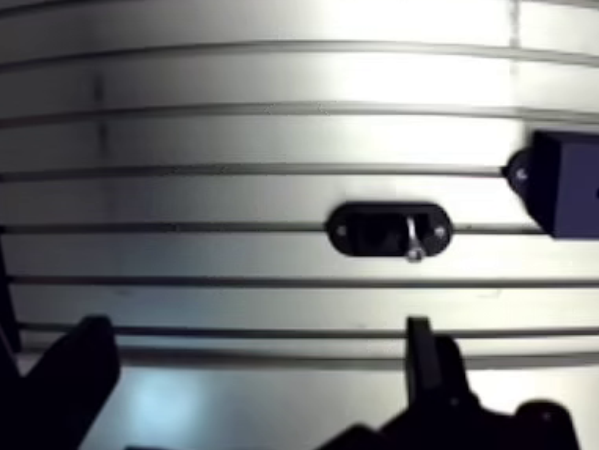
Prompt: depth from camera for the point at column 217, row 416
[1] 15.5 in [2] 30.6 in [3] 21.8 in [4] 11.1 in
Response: 3

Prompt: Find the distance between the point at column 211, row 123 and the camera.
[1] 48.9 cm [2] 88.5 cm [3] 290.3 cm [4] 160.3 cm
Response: 1

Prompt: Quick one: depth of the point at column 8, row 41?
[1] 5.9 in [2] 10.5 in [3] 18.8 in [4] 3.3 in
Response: 3

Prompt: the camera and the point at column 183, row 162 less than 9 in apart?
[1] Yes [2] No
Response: 2

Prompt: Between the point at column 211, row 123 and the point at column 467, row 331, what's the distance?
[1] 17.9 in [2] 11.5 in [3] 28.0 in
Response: 2

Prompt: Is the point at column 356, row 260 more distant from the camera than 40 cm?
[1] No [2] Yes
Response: 2

